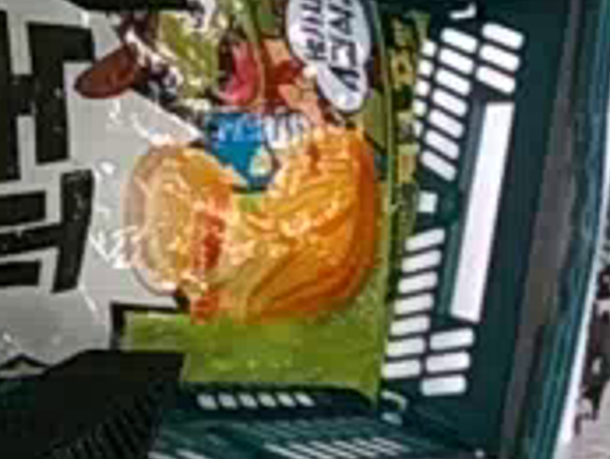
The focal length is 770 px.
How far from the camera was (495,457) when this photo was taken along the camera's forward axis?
0.27 metres

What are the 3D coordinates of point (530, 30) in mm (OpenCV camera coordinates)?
(91, -81, 295)

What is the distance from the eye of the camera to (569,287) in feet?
0.86

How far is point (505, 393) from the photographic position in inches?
10.85

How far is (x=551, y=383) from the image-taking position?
261 mm

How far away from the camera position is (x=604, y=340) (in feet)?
5.64

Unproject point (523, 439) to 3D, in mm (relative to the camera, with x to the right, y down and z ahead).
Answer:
(77, 74, 265)

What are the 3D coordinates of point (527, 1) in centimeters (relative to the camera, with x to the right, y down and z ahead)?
(9.1, -9.4, 29.9)

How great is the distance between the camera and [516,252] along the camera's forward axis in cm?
28.0

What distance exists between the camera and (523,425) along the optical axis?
266 mm

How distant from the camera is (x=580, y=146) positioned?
264 mm

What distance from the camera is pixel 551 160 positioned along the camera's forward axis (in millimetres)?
274
